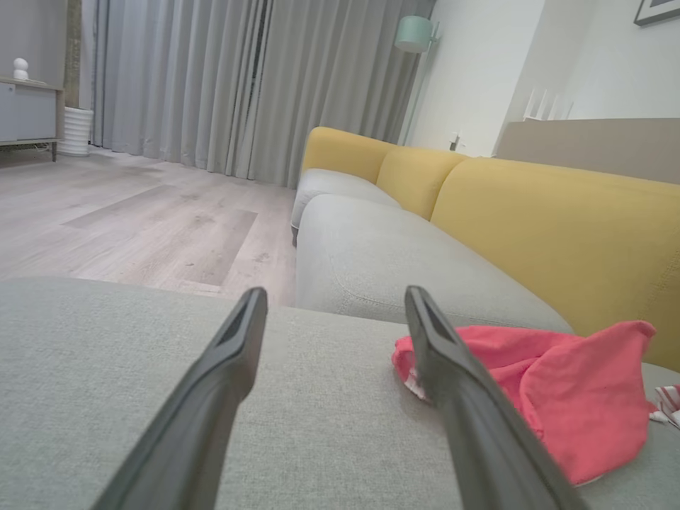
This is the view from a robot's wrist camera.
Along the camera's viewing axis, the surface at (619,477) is 26 centimeters out.
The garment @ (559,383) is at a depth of 32 centimeters.
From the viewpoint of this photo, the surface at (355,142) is 276 centimeters away.
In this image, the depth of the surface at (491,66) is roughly 206 centimeters.
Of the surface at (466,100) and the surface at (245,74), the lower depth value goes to the surface at (466,100).
